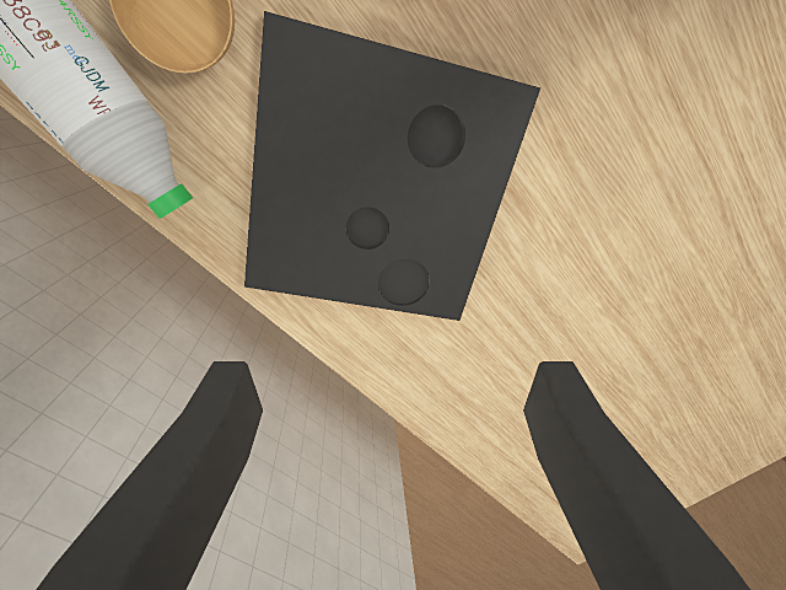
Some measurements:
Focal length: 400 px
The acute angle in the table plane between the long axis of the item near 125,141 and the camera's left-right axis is 62°.
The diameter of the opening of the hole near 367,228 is 39 mm.
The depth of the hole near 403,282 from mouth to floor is 4 mm.
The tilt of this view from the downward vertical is 28°.
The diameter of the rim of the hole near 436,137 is 48 mm.
